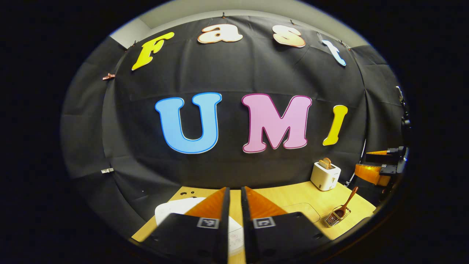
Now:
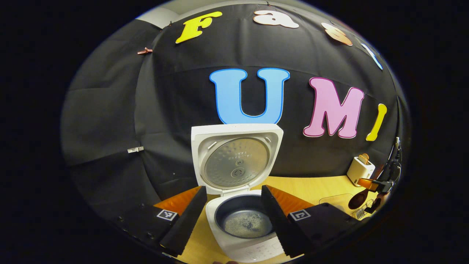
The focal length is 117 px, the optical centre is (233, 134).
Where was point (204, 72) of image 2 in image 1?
[151, 101]
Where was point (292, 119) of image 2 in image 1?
[231, 138]
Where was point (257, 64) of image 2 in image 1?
[192, 90]
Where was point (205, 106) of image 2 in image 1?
[155, 132]
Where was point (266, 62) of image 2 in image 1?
[200, 87]
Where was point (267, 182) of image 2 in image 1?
hidden
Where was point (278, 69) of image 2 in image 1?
[211, 92]
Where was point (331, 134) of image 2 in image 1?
[275, 147]
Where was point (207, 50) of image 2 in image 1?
[154, 78]
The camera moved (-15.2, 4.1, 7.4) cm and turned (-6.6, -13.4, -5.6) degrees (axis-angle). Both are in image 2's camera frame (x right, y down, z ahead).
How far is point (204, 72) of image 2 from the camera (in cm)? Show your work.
In image 1: (151, 101)
Lens distortion: too large to triangulate
Depth: about 47.9 cm
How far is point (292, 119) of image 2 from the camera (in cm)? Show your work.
In image 1: (231, 138)
Lens distortion: too large to triangulate
Depth: about 47.9 cm
